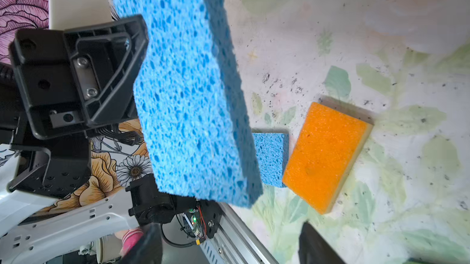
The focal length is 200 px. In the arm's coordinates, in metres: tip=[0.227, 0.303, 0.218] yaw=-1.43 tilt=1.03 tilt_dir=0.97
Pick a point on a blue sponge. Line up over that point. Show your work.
Blue sponge: at (187, 78)
Going straight down, the gripper lands at: (372, 185)
Offset right in the picture ~ -0.006 m
Offset up in the picture ~ 0.070 m
Picture right, in the arm's axes = (cos(yaw), sin(yaw)) = (cos(-1.43), sin(-1.43)) = (0.140, -0.990)
Picture up, in the arm's axes = (-sin(yaw), cos(yaw)) = (0.990, 0.140)
Move = offset right * picture right + offset up * picture up = -0.006 * (0.140, -0.990) + 0.070 * (0.990, 0.140) = (0.068, 0.016) m
New position = tip + move = (0.227, 0.303) + (0.068, 0.016) = (0.295, 0.319) m
Distance to move = sqrt(0.068**2 + 0.016**2) = 0.070 m
Lined up already (within 0.02 m)? 0.070 >= 0.02, so no
